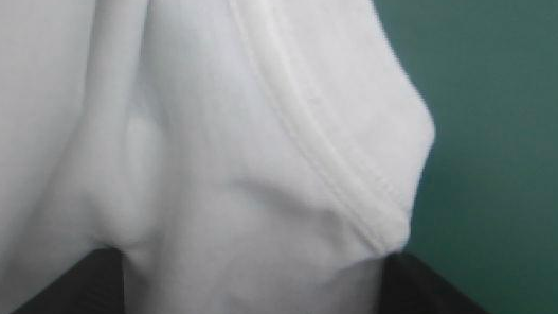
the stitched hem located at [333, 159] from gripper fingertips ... 1.4 in.
